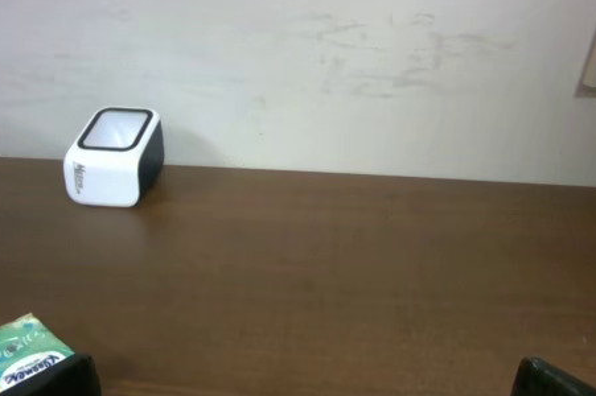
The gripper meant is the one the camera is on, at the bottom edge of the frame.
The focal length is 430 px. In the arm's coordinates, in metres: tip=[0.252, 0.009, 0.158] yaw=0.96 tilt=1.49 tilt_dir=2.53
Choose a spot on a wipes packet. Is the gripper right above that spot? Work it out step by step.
Wipes packet: at (9, 354)
Spot straight below the gripper: below the image
Error right in the image ≈ -0.184 m
Error up in the image ≈ 0.127 m
Image right, in the arm's axes = (cos(yaw), sin(yaw)) = (cos(0.96), sin(0.96)) = (0.574, 0.819)
Image up, in the arm's axes = (-sin(yaw), cos(yaw)) = (-0.819, 0.574)
Move = error right · image right + error up · image up = -0.184 · (0.574, 0.819) + 0.127 · (-0.819, 0.574) = (-0.210, -0.078) m
Goal = tip + move = (0.252, 0.009) + (-0.210, -0.078) = (0.042, -0.069) m
Distance to move = √((-0.210)² + (-0.078)²) = 0.224 m
Lined up (within 0.02 m)? 0.224 ≥ 0.02, so no
